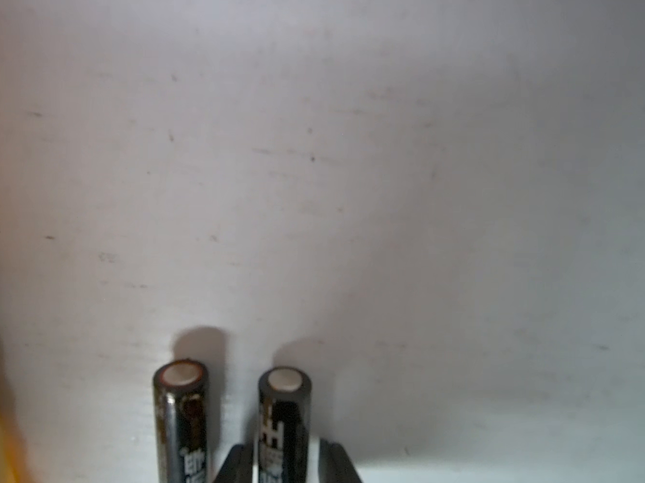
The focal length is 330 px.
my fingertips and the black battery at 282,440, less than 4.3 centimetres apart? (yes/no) yes
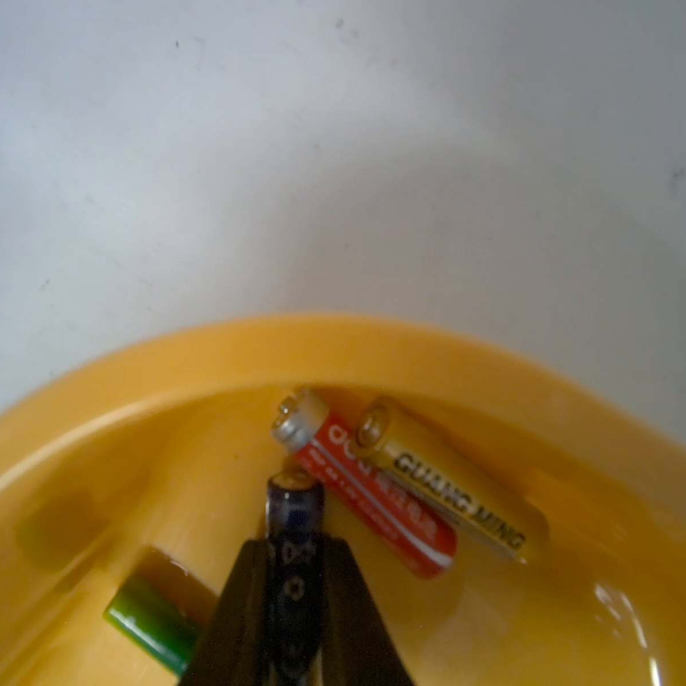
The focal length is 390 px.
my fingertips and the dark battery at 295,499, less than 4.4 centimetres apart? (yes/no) yes
